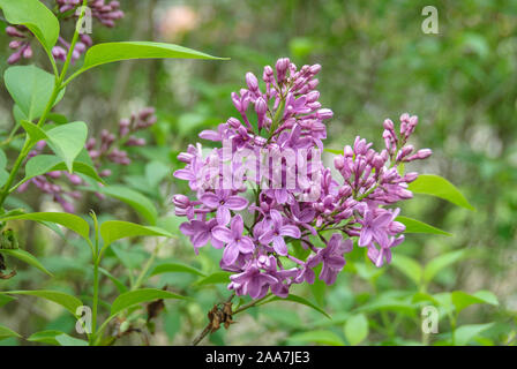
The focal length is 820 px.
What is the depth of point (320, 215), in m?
0.401
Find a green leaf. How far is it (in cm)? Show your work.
Pixel: (137, 53)
Opposite edges: (87, 54), (223, 58)
Apparent span = √((223 - 87)² + (58 - 54)²) = 136 px
Actual span ≈ 6.5 cm
Depth = focal length × actual span / apparent span = 820 × 6.5 / 136 = 39.2 cm
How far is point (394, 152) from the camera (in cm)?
43.4
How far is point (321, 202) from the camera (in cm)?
39.6
